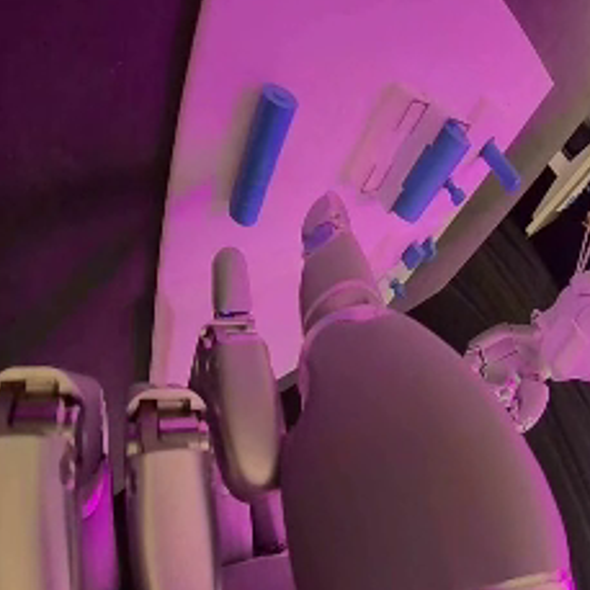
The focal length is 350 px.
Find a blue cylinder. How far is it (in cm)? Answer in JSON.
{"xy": [276, 106], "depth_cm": 11.1}
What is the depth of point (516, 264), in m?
2.003
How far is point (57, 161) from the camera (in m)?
0.089
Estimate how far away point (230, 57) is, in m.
0.100
